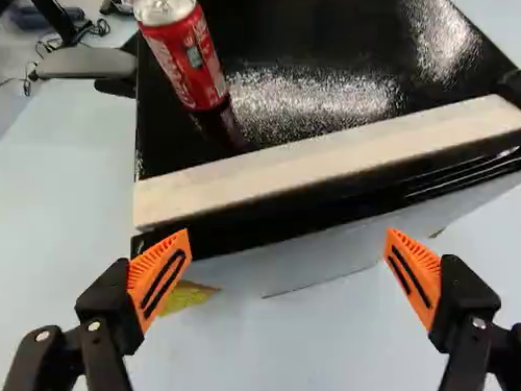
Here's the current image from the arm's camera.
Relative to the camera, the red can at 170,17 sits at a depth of 213 mm.
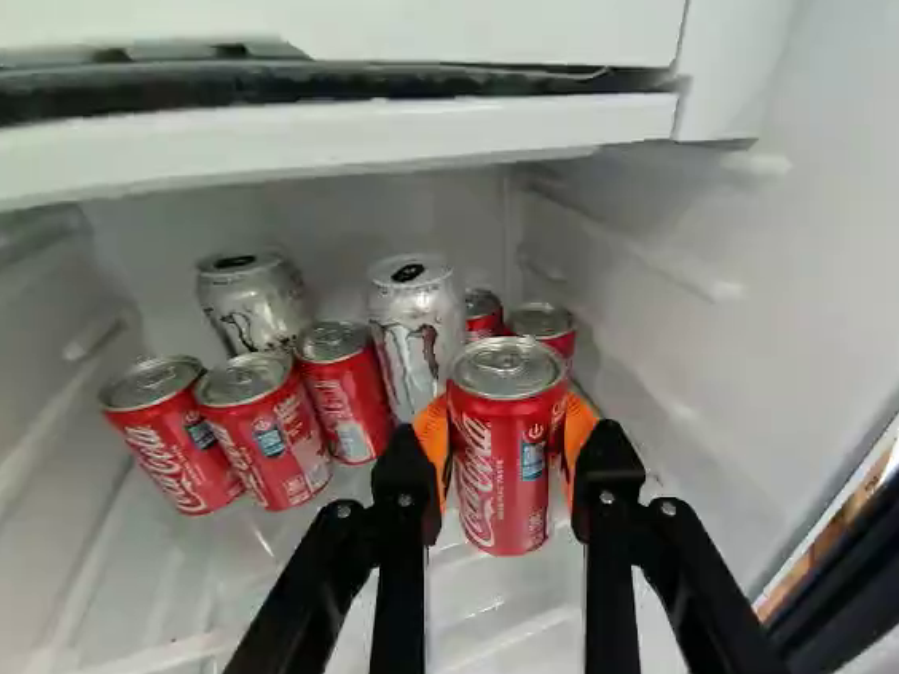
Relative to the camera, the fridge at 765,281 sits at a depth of 177 mm.
